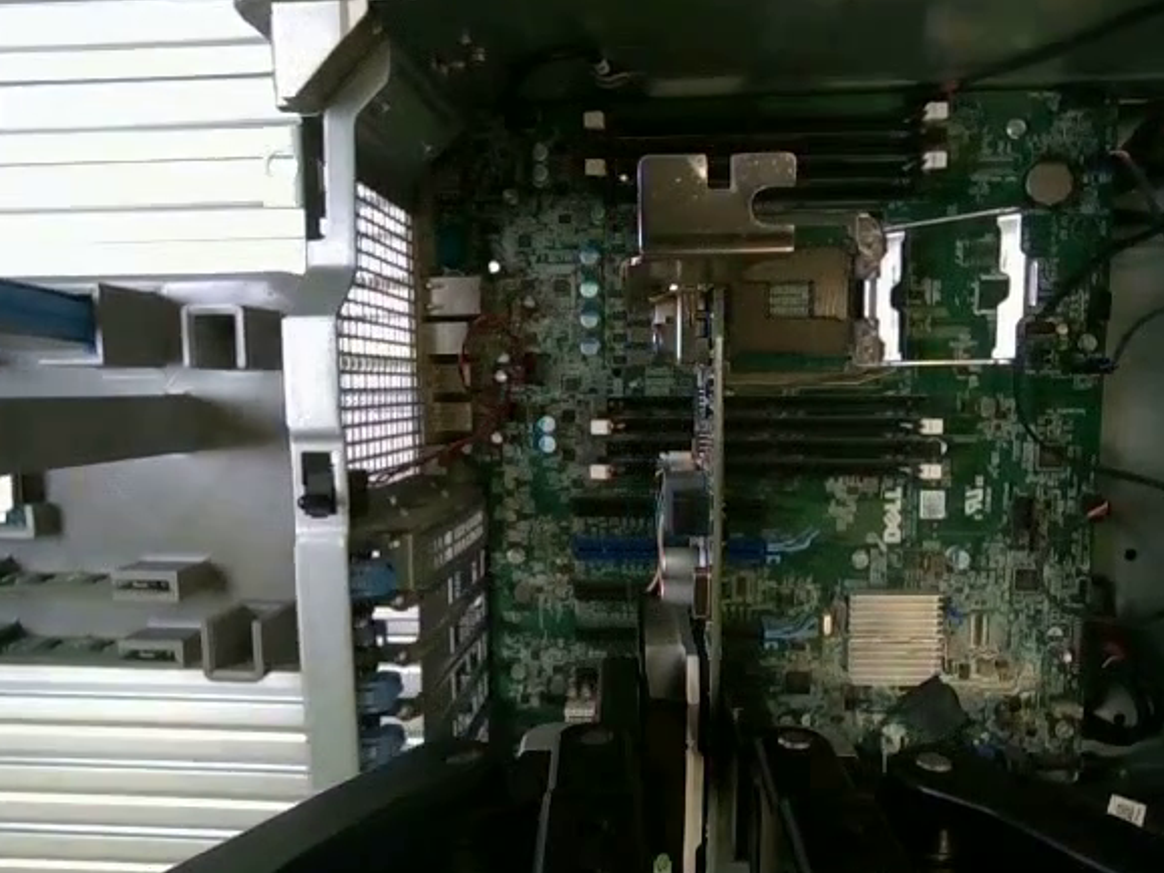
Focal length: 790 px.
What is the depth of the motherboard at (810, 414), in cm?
35.9
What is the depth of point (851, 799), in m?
0.094
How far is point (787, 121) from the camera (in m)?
0.352
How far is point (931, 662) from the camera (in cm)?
36.7
